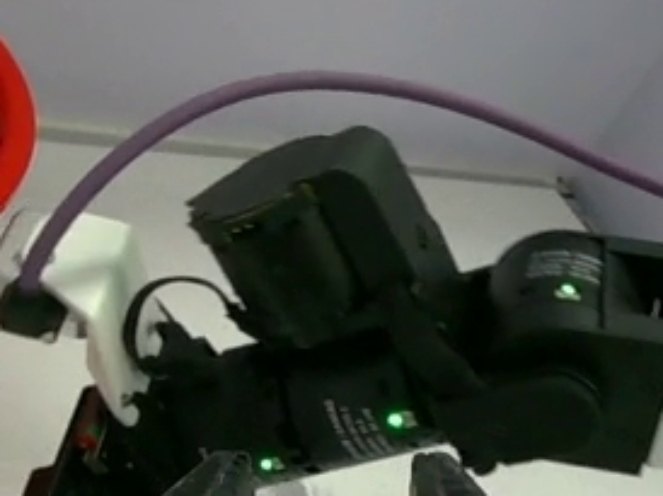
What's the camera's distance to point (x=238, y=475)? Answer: 5.5 in.
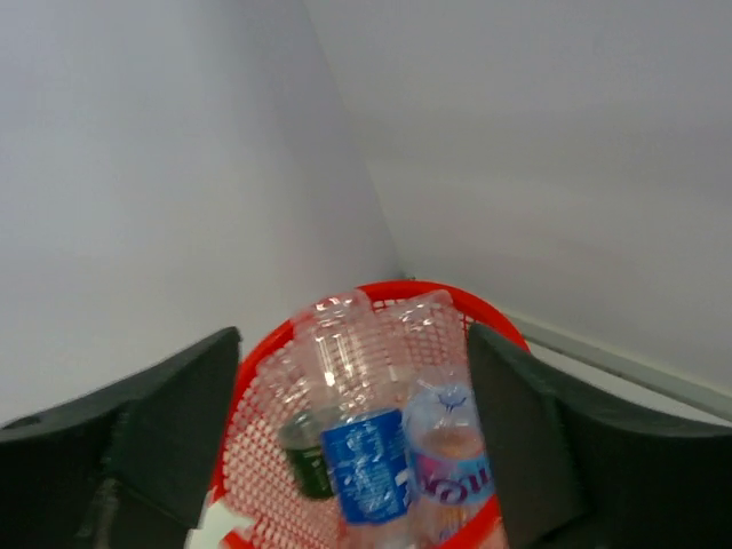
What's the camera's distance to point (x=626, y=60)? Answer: 13.7 in.
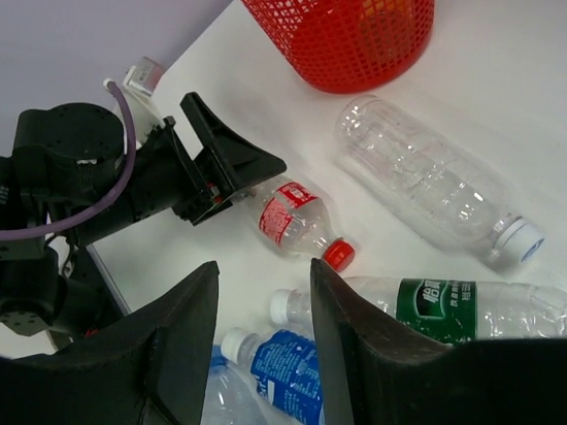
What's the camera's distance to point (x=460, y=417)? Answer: 1.4 in.
